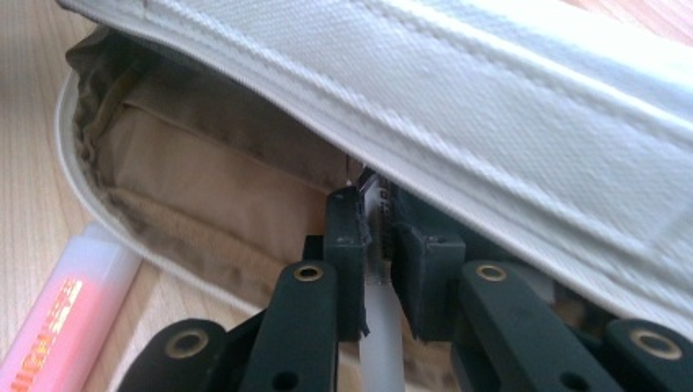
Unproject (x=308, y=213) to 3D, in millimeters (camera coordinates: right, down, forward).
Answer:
(-14, 7, 130)

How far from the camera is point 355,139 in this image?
0.073 meters

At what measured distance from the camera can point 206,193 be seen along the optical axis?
13.3cm

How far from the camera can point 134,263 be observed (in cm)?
13.0

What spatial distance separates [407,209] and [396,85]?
0.033 m

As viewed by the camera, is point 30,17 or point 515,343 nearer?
point 515,343

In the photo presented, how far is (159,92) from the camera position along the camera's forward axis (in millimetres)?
145

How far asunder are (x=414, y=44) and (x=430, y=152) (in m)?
0.019

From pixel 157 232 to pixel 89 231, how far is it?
0.024m

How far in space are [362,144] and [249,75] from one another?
0.102 ft

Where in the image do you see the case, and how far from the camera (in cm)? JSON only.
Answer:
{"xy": [216, 162], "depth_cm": 13.7}

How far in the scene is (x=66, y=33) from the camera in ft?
0.608

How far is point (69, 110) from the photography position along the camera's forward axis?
13.3 centimetres

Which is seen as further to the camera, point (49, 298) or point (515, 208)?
point (49, 298)

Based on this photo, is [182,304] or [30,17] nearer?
[182,304]

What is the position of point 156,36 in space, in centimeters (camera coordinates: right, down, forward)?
(-4.6, -3.8, 8.5)

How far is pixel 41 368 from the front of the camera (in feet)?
0.349

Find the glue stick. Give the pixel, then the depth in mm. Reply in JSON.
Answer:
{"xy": [66, 314], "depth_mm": 112}

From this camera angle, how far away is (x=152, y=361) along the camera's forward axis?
0.049m
